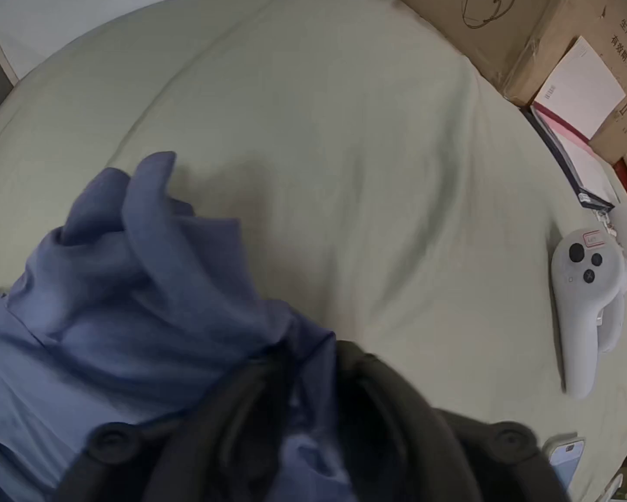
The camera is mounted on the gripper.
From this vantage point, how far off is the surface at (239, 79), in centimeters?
~16.7 cm

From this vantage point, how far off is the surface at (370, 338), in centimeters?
~10.5 cm

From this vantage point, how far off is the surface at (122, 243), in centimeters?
~9.3 cm

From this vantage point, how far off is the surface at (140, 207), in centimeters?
~8.0 cm

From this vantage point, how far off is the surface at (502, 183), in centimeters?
~15.2 cm

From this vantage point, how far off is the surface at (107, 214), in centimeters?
~9.4 cm

